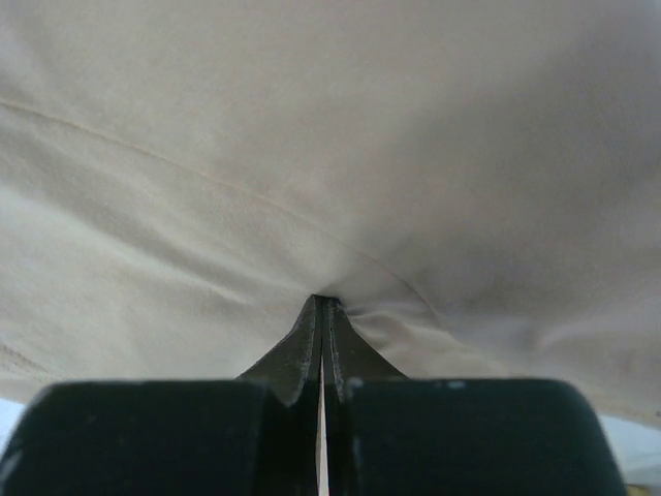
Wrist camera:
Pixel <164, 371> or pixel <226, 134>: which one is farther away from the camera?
pixel <164, 371>

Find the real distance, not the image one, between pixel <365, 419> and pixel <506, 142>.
0.111 m

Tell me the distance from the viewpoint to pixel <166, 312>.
0.165 m

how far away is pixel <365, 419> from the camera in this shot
0.032 m

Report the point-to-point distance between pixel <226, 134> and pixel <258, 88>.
0.018 m

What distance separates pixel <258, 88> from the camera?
0.113 m

